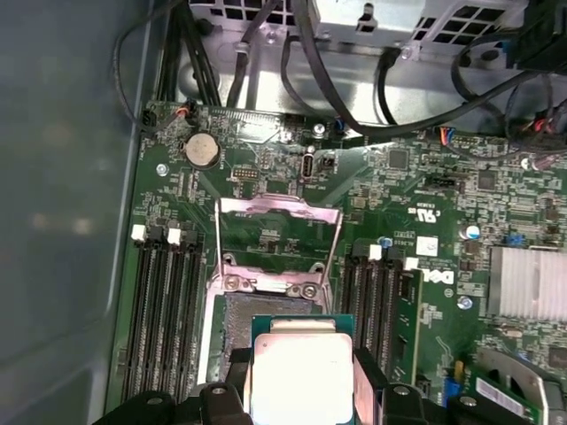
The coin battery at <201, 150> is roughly 21 mm across.
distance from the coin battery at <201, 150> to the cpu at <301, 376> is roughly 139 mm
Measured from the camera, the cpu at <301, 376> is 144 mm away.
